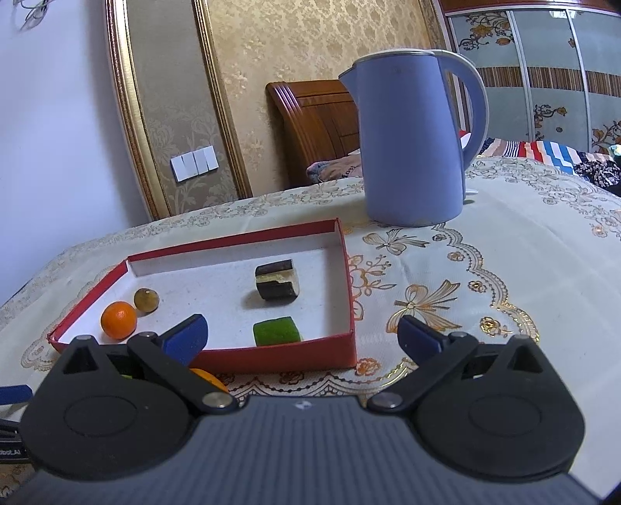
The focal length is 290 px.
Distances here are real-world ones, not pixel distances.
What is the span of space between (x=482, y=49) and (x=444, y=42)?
0.731m

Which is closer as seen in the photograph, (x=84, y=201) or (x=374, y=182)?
(x=374, y=182)

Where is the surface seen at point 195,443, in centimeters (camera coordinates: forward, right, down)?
(4.2, -2.0, 3.7)

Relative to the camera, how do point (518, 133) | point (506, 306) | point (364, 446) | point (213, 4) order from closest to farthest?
1. point (364, 446)
2. point (506, 306)
3. point (213, 4)
4. point (518, 133)

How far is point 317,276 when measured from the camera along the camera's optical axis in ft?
0.962

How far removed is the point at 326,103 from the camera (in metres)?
1.286

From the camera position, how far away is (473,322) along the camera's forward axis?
185mm

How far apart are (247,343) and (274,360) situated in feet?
0.177

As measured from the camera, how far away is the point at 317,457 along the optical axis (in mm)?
41

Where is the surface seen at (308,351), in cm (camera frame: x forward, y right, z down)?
(17.3, 0.4, 6.6)

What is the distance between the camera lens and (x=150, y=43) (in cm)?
75.6

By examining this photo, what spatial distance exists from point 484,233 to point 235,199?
97.6cm

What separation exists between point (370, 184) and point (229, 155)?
827 millimetres

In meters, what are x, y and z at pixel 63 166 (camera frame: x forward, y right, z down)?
(0.731, -0.841, -0.277)

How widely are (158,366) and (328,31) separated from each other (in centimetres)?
176.6

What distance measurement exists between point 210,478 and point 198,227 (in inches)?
21.23

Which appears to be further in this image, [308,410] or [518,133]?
[518,133]

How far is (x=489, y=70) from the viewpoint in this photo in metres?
2.336

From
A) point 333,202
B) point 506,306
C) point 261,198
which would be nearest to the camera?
point 506,306

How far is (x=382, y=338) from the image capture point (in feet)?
0.662

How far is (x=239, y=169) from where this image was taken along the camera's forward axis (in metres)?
1.103

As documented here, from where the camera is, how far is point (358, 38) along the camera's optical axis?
1461mm

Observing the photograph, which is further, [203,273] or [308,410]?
[203,273]
